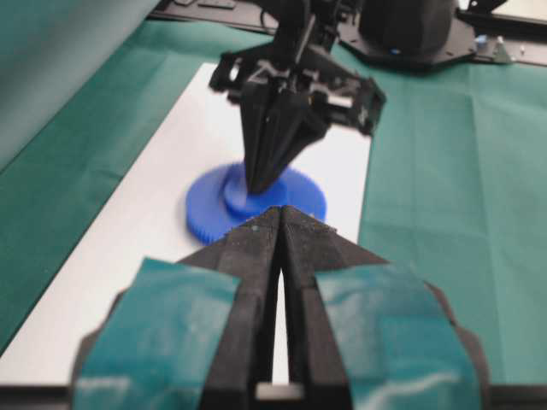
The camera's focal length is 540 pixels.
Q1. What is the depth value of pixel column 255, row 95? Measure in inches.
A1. 14.7

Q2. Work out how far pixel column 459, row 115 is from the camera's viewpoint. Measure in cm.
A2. 58.7

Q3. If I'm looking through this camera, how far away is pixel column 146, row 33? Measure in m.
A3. 0.714

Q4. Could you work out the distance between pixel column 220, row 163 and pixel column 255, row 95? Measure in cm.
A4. 13.6

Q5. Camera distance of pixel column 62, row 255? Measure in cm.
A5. 40.3

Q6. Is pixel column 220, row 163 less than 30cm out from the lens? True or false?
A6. false

